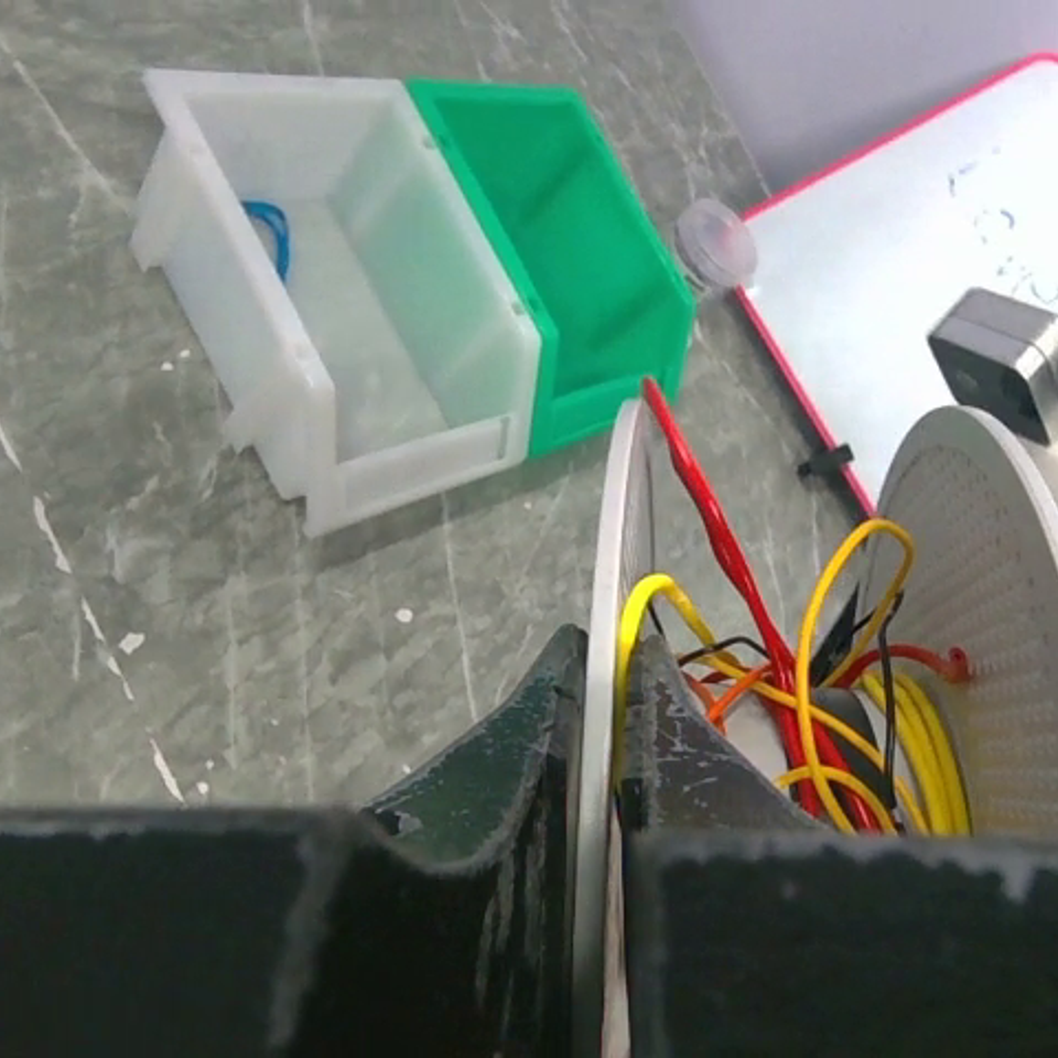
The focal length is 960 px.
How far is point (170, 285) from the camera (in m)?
0.41
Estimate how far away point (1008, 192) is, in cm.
67.5
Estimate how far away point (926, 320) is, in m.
0.67
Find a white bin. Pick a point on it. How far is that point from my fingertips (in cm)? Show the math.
Where the fingertips would meet: pixel (615, 647), depth ≈ 14.9 cm
White bin: pixel (373, 358), depth ≈ 46.8 cm
Ahead = object depth − fingertip depth = 46.8 − 14.9 = 31.9 cm
Right of the fingertips ≈ -13.2 cm
Down from the fingertips ≈ -10.4 cm
Straight-line distance = √(ahead² + right² + down²) = √(31.9² + (-13.2)² + (-10.4)²) = 36.1 cm
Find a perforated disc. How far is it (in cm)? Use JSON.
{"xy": [997, 600], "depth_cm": 15.0}
